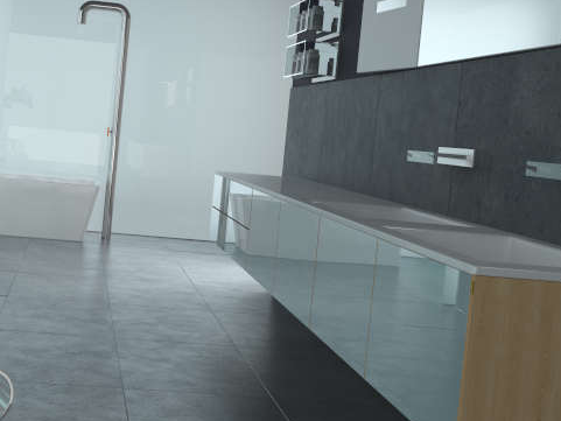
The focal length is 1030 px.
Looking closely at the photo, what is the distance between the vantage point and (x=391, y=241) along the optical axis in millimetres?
3734

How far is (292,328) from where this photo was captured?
25.4 ft

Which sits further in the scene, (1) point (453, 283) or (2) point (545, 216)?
(2) point (545, 216)

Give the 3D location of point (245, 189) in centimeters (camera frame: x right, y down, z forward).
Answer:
(-23, -14, 690)

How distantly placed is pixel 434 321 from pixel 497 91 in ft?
5.96

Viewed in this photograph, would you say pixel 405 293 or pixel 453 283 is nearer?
pixel 453 283

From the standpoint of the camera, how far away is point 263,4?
13.1 meters

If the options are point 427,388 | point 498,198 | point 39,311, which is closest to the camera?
point 427,388

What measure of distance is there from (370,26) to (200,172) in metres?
6.80

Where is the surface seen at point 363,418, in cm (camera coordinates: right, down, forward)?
(42, 107, 543)

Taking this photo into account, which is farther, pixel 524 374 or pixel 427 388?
pixel 427 388

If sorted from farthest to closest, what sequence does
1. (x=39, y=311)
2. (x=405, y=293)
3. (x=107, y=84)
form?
(x=107, y=84), (x=39, y=311), (x=405, y=293)

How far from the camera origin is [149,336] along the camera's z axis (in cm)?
689

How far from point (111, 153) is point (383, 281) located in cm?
875

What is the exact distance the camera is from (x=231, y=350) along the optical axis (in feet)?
22.1

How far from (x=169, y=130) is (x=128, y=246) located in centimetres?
192

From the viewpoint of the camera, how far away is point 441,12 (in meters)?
5.51

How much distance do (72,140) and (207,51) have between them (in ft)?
6.67

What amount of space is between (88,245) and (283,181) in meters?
4.51

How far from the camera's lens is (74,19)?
12664 mm

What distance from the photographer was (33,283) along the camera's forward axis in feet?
27.8

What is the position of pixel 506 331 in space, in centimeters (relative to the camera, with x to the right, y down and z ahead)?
(64, 34, 302)

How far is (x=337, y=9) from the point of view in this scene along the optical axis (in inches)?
305
